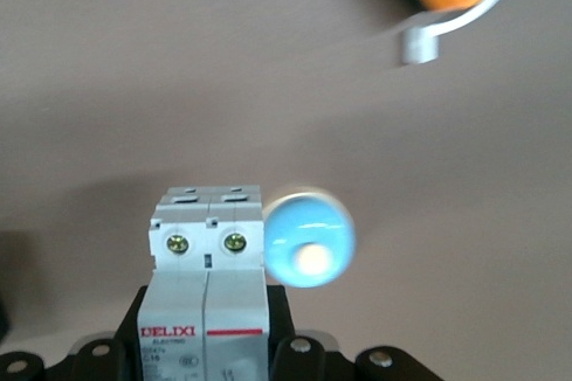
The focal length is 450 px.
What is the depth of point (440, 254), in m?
0.32
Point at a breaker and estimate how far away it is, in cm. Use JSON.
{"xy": [206, 296], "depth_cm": 13.0}
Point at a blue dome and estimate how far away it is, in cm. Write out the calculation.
Position in the image: (308, 239)
Opposite edges: (308, 188), (311, 286)
Size in the image = sqrt((311 - 308)^2 + (286 - 188)^2) = 98 px
Physical size: about 6.1 cm
Distance from the camera = focal length * physical size / size in the image = 450 * 6.1 / 98 = 28.0 cm
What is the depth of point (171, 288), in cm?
13.4
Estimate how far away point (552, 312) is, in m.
0.33
